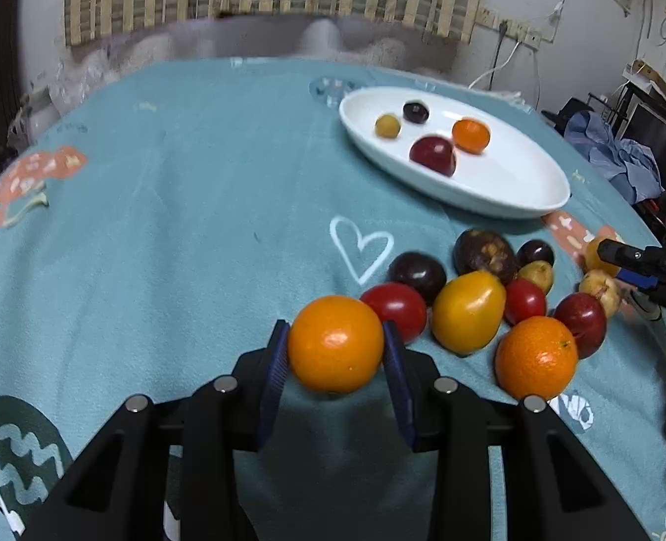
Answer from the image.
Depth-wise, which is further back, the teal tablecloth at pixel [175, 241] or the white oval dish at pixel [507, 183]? The white oval dish.
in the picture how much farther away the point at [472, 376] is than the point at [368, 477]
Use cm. About 3.2 cm.
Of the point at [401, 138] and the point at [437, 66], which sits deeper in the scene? The point at [437, 66].
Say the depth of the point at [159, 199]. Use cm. About 18.4 cm.
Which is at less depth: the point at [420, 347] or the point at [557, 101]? The point at [420, 347].
